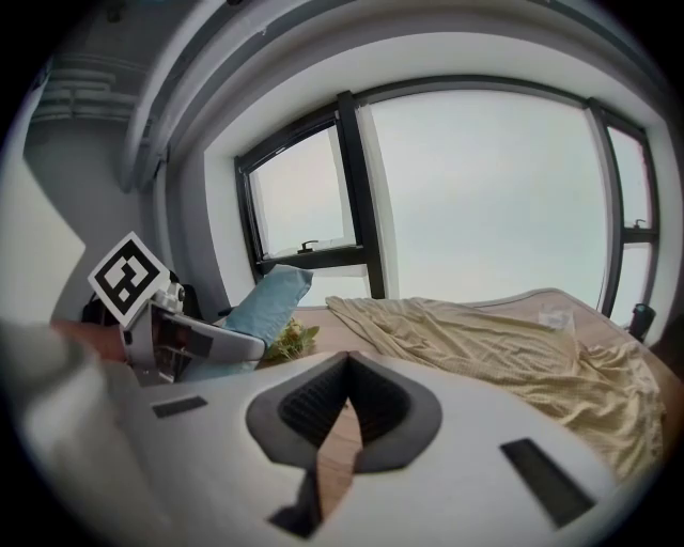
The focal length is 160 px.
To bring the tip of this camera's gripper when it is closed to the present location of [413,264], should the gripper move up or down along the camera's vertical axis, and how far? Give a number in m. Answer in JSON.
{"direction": "up", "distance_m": 0.088}

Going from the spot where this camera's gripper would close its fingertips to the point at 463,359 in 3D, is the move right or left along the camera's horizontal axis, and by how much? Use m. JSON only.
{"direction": "right", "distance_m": 0.224}

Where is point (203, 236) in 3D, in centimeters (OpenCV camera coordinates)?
(-98.6, -24.0, 90.3)

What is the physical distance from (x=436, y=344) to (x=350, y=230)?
736 mm

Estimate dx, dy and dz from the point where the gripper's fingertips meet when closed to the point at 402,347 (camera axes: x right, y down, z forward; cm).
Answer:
(12.6, 10.7, 20.1)

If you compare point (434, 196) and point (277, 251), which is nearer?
point (434, 196)

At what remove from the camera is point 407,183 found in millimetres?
728

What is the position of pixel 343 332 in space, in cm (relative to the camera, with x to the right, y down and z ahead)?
(-0.4, 17.2, 43.1)

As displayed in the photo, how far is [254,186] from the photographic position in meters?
1.054

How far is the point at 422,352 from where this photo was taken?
0.902ft

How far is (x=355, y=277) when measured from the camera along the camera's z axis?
0.932 meters

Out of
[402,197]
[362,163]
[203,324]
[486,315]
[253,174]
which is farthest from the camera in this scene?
[253,174]

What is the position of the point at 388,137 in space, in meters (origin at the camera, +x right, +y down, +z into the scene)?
(0.229, -0.706, 0.693)

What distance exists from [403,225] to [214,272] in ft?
4.057

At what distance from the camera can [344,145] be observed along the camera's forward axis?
0.708 m

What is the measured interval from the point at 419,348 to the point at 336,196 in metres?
0.862

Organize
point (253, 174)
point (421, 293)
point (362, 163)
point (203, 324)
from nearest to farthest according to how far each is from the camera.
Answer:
1. point (203, 324)
2. point (362, 163)
3. point (421, 293)
4. point (253, 174)

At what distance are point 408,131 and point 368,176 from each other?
0.352m

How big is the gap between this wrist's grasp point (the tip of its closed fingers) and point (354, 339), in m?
0.312

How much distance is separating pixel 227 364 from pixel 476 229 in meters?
0.977

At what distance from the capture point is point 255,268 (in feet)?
3.750

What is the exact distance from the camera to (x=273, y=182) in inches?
39.64

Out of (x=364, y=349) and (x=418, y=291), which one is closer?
(x=364, y=349)

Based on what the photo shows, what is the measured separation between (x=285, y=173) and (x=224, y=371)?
1.154 meters

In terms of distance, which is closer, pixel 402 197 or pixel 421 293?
pixel 402 197

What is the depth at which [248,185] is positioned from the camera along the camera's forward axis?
40.94 inches

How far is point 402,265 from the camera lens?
0.844 metres
